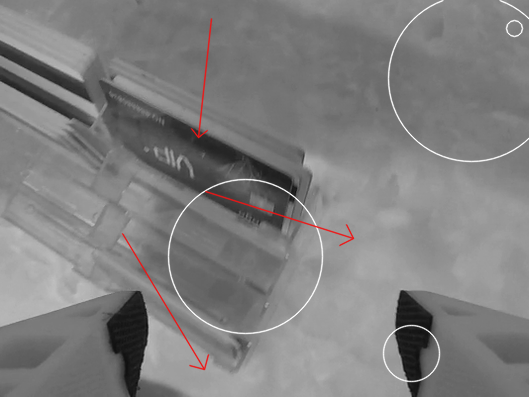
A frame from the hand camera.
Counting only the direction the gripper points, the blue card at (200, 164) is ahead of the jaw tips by 7.2 cm.
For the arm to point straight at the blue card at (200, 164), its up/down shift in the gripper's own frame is 0.4 cm up.
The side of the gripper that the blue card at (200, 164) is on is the left.
